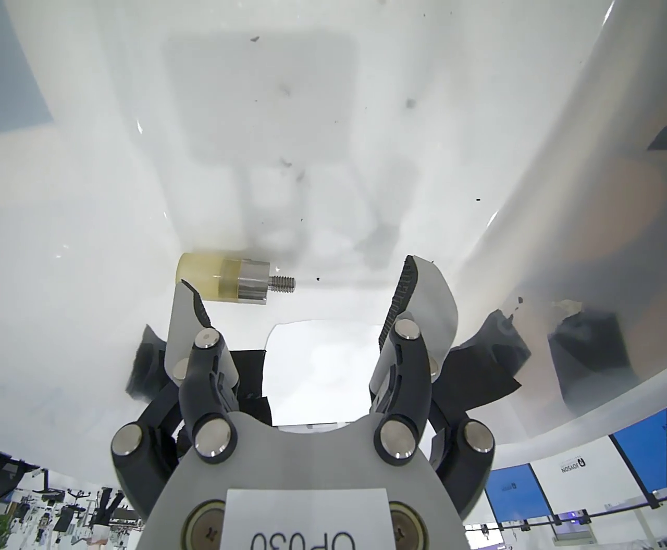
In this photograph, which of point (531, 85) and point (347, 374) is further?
point (347, 374)

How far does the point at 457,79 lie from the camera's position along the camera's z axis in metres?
0.083

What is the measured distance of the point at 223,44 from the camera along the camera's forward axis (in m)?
0.076

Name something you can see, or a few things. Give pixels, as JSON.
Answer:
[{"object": "steel threaded stud", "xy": [282, 284]}]

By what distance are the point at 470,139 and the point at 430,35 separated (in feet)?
0.135

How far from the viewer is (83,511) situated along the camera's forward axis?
288.7 cm

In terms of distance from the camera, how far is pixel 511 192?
0.114 m

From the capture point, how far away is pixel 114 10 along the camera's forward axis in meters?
0.068

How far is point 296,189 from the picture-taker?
11.1cm

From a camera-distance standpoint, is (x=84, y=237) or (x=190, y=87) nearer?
(x=190, y=87)

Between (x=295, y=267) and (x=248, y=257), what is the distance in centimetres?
2.6

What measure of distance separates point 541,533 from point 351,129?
5278 millimetres

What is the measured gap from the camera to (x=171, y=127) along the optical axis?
0.092m

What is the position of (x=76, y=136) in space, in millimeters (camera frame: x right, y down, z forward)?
(-91, -53, 93)

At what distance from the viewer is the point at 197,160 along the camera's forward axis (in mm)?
101

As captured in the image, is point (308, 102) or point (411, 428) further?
point (308, 102)

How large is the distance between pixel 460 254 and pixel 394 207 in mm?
54

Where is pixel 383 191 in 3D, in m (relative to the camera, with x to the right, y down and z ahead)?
(0.030, -0.037, 0.113)
